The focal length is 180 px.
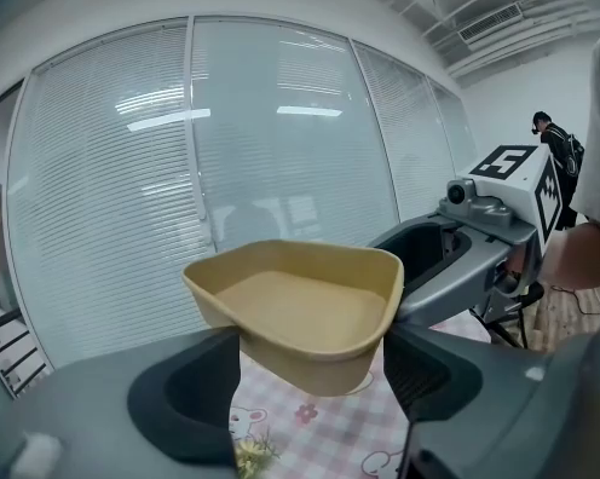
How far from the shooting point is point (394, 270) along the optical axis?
11.8 centimetres

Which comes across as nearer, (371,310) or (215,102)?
(371,310)

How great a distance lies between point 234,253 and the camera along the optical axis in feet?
0.48

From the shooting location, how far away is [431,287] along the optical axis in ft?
0.30

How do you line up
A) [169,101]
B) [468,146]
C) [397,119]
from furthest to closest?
[468,146] > [397,119] > [169,101]

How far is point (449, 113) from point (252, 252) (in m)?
2.66

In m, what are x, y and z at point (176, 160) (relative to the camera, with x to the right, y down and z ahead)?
(-0.501, -0.314, 0.633)

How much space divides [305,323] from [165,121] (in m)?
0.93

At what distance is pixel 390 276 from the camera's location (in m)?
0.12

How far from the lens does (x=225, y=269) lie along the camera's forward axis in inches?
5.63

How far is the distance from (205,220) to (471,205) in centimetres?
76.4

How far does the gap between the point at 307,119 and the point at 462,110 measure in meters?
2.66

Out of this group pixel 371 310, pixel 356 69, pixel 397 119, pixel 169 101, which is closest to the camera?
pixel 371 310

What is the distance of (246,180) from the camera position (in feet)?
2.43

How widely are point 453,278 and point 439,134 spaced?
2062mm

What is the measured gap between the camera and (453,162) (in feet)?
4.74

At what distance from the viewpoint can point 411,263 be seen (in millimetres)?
177

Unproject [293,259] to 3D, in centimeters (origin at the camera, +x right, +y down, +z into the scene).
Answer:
(-0.6, 1.7, 15.1)

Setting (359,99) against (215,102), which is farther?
(359,99)

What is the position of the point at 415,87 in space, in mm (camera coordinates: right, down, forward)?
(1047, -1424, 1207)

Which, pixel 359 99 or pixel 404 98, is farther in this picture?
pixel 404 98

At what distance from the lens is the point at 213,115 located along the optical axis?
2.195 feet

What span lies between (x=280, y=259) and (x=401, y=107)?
5.315ft
